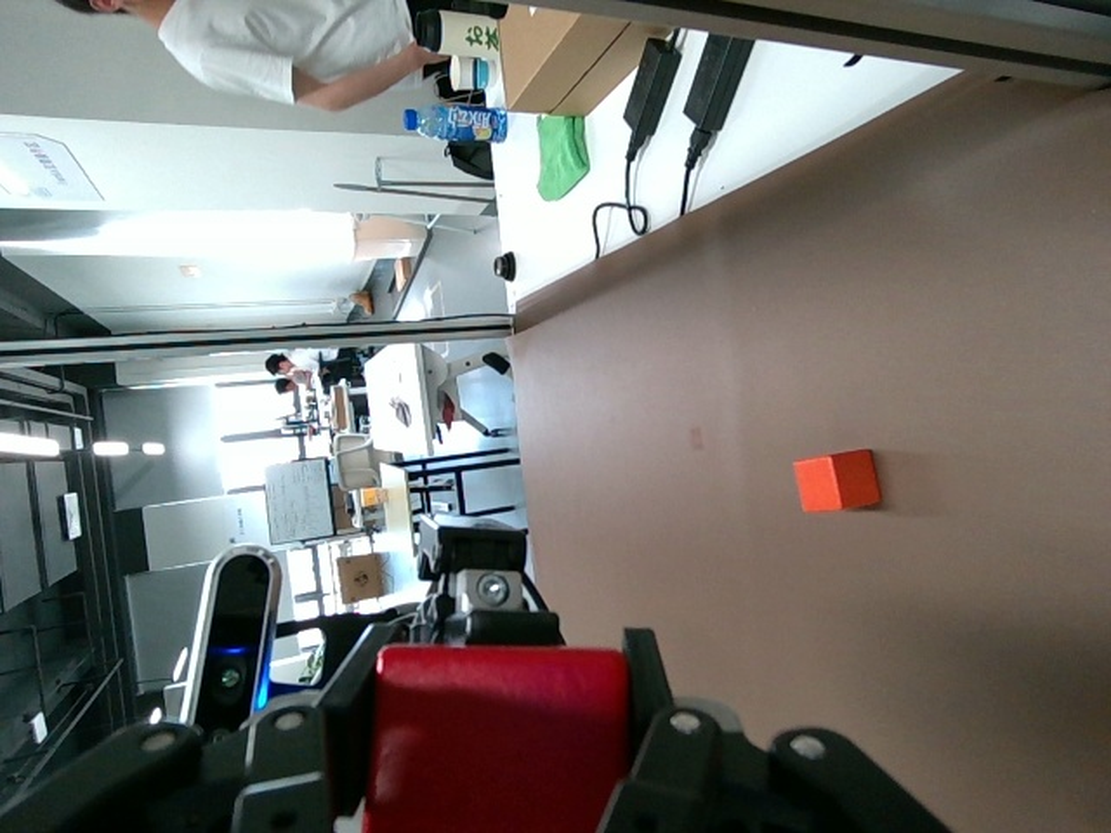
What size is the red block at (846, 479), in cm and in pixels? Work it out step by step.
True size ≈ 6.5 cm
Opposite edges: (800, 489), (874, 474)
Size in pixels = √((874 − 800)² + (489 − 474)²) = 76 px
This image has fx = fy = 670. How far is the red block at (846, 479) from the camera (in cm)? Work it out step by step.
Depth = focal length × true size / size in pixels = 670 × 6.5 / 76 = 57.3 cm
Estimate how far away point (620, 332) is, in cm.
100.6
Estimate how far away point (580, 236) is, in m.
1.107
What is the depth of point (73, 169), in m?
2.484
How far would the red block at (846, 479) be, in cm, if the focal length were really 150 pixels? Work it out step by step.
Depth = focal length × true size / size in pixels = 150 × 6.5 / 76 = 12.8 cm
